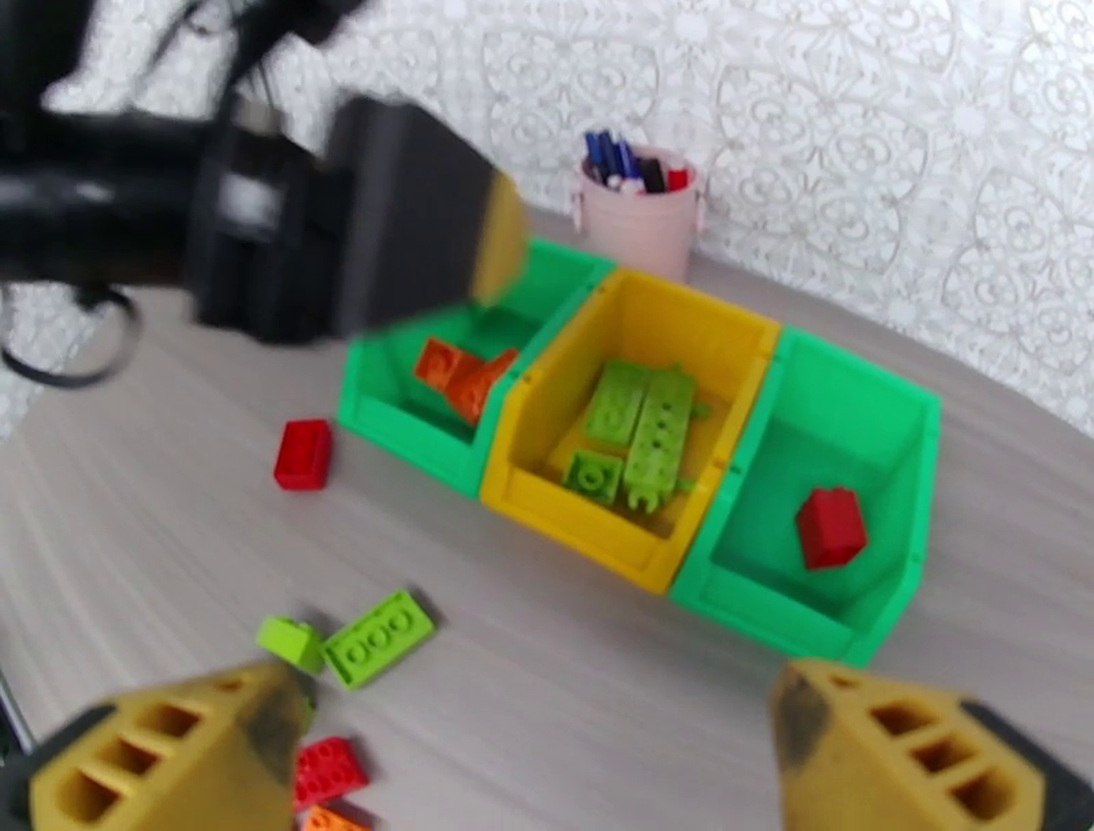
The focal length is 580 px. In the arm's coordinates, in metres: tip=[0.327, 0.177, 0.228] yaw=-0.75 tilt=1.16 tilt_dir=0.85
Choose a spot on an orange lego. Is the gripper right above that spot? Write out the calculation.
Orange lego: pixel (442, 361)
Going straight down, the gripper lands at: (575, 773)
Offset right in the picture ≈ -0.085 m
Offset up in the picture ≈ 0.270 m
Picture right, in the arm's axes = (cos(yaw), sin(yaw)) = (cos(-0.75), sin(-0.75)) = (0.732, -0.682)
Picture up, in the arm's axes = (-sin(yaw), cos(yaw)) = (0.682, 0.732)
Move = offset right × picture right + offset up × picture up = -0.085 × (0.732, -0.682) + 0.270 × (0.682, 0.732) = (0.122, 0.256) m
New position = tip + move = (0.327, 0.177) + (0.122, 0.256) = (0.449, 0.433) m
Distance to move = √(0.122² + 0.256²) = 0.284 m
Lined up (within 0.02 m)? 0.284 ≥ 0.02, so no
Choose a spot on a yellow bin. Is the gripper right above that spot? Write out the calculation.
Yellow bin: pixel (651, 321)
Going straight down, the gripper lands at: (575, 773)
Offset right in the picture ≈ 0.064 m
Offset up in the picture ≈ 0.279 m
Picture right, in the arm's axes = (cos(yaw), sin(yaw)) = (cos(-0.75), sin(-0.75)) = (0.732, -0.682)
Picture up, in the arm's axes = (-sin(yaw), cos(yaw)) = (0.682, 0.732)
Move = offset right × picture right + offset up × picture up = 0.064 × (0.732, -0.682) + 0.279 × (0.682, 0.732) = (0.237, 0.161) m
New position = tip + move = (0.327, 0.177) + (0.237, 0.161) = (0.564, 0.338) m
Distance to move = √(0.237² + 0.161²) = 0.287 m
Lined up (within 0.02 m)? 0.287 ≥ 0.02, so no
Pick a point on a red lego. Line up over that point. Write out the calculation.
Red lego: pixel (829, 517)
Going straight down, the gripper lands at: (575, 773)
Offset right in the picture ≈ 0.156 m
Offset up in the picture ≈ 0.127 m
Picture right, in the arm's axes = (cos(yaw), sin(yaw)) = (cos(-0.75), sin(-0.75)) = (0.732, -0.682)
Picture up, in the arm's axes = (-sin(yaw), cos(yaw)) = (0.682, 0.732)
Move = offset right × picture right + offset up × picture up = 0.156 × (0.732, -0.682) + 0.127 × (0.682, 0.732) = (0.201, -0.013) m
New position = tip + move = (0.327, 0.177) + (0.201, -0.013) = (0.528, 0.164) m
Distance to move = √(0.201² + (-0.013)²) = 0.201 m
Lined up before moving (within 0.02 m)? 0.201 ≥ 0.02, so no
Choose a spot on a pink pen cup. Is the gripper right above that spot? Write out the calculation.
Pink pen cup: pixel (647, 231)
Going straight down, the gripper lands at: (575, 773)
Offset right in the picture ≈ 0.067 m
Offset up in the picture ≈ 0.334 m
Picture right, in the arm's axes = (cos(yaw), sin(yaw)) = (cos(-0.75), sin(-0.75)) = (0.732, -0.682)
Picture up, in the arm's axes = (-sin(yaw), cos(yaw)) = (0.682, 0.732)
Move = offset right × picture right + offset up × picture up = 0.067 × (0.732, -0.682) + 0.334 × (0.682, 0.732) = (0.277, 0.199) m
New position = tip + move = (0.327, 0.177) + (0.277, 0.199) = (0.604, 0.376) m
Distance to move = √(0.277² + 0.199²) = 0.341 m
Lined up (within 0.02 m)? 0.341 ≥ 0.02, so no
